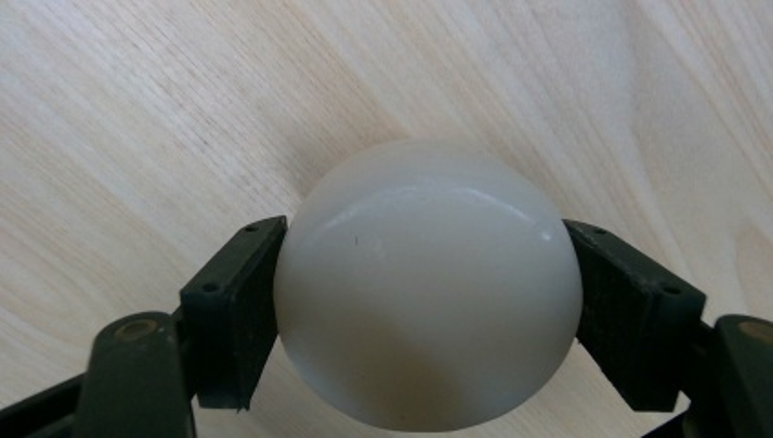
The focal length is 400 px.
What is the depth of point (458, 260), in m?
0.074
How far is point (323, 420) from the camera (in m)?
0.160
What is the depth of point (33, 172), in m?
0.124
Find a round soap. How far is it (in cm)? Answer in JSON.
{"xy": [427, 287], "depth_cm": 7.6}
